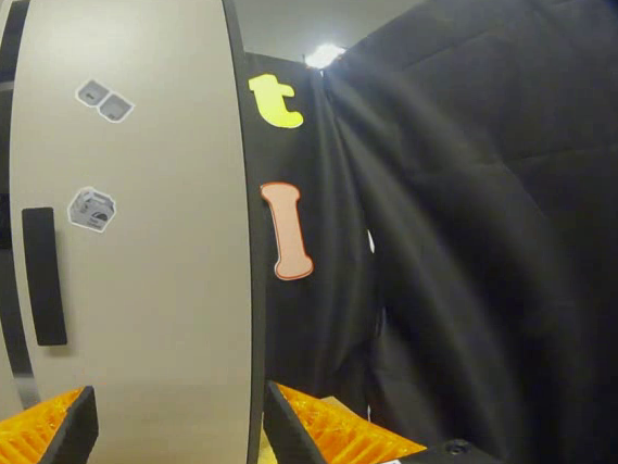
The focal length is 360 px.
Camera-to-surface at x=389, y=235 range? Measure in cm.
107.1
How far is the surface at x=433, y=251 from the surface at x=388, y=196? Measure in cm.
24.4
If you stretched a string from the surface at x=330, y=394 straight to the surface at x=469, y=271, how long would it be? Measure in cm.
62.0
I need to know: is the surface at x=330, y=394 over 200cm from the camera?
No.
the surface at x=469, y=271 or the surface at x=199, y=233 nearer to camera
surface at x=199, y=233
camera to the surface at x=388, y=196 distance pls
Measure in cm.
107.1
